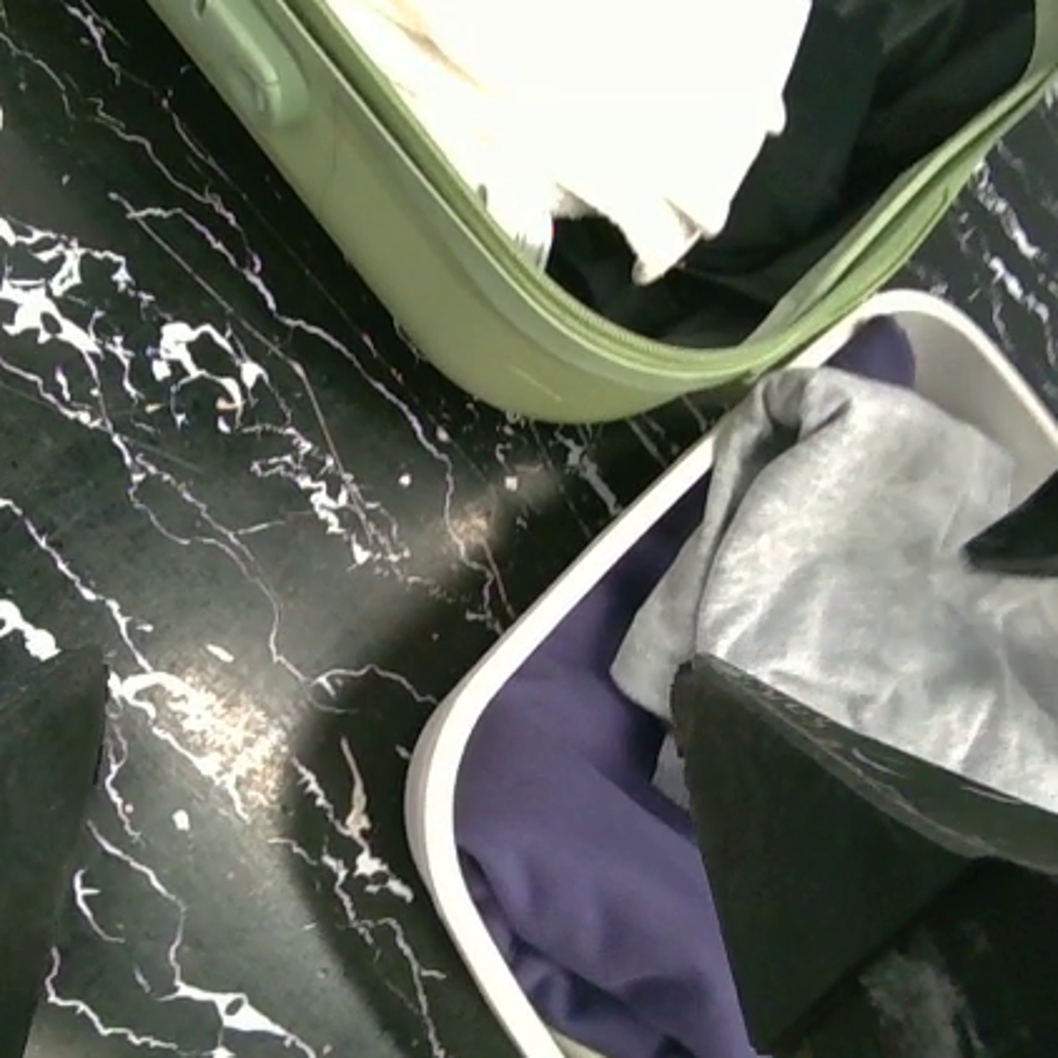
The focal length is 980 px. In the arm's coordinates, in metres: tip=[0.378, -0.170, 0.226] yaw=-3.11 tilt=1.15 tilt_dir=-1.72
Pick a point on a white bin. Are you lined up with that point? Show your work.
White bin: at (966, 374)
Where the gripper would land if lowered vertically: (164, 747)
Error right in the picture ≈ 0.332 m
Error up in the picture ≈ 0.171 m
Picture right, in the arm's axes = (cos(yaw), sin(yaw)) = (cos(-3.11), sin(-3.11)) = (-1.000, -0.032)
Picture up, in the arm's axes = (-sin(yaw), cos(yaw)) = (0.032, -1.000)
Move = error right × picture right + error up × picture up = 0.332 × (-1.000, -0.032) + 0.171 × (0.032, -1.000) = (-0.327, -0.182) m
Target = tip + move = (0.378, -0.170) + (-0.327, -0.182) = (0.051, -0.352) m
Distance to move = √((-0.327)² + (-0.182)²) = 0.374 m
Lined up (within 0.02 m)? 0.374 ≥ 0.02, so no
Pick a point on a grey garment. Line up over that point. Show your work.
Grey garment: at (823, 575)
Where the gripper would land if lowered vertically: (164, 747)
Error right in the picture ≈ 0.213 m
Error up in the picture ≈ 0.062 m
Picture right, in the arm's axes = (cos(yaw), sin(yaw)) = (cos(-3.11), sin(-3.11)) = (-1.000, -0.032)
Picture up, in the arm's axes = (-sin(yaw), cos(yaw)) = (0.032, -1.000)
Move = error right × picture right + error up × picture up = 0.213 × (-1.000, -0.032) + 0.062 × (0.032, -1.000) = (-0.211, -0.069) m
Target = tip + move = (0.378, -0.170) + (-0.211, -0.069) = (0.167, -0.239) m
Distance to move = √((-0.211)² + (-0.069)²) = 0.222 m
Lined up before the move (within 0.02 m)? 0.222 ≥ 0.02, so no
